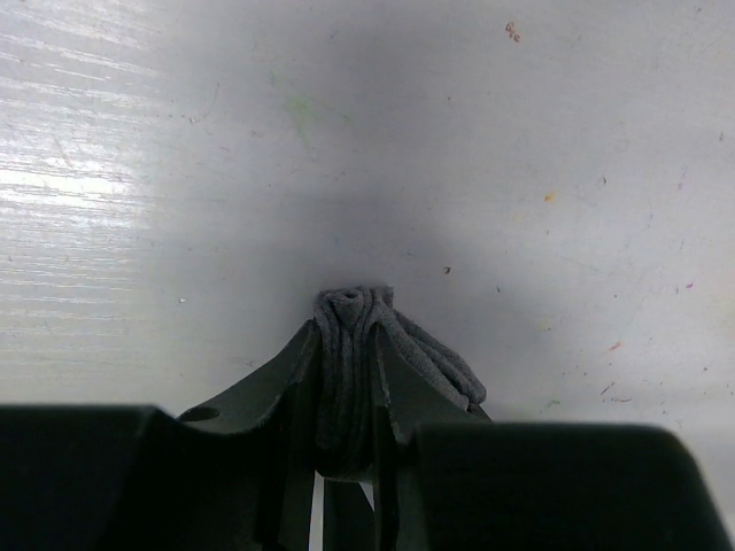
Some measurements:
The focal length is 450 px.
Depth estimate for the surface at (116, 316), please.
About 13.4cm
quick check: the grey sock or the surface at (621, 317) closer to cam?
The grey sock
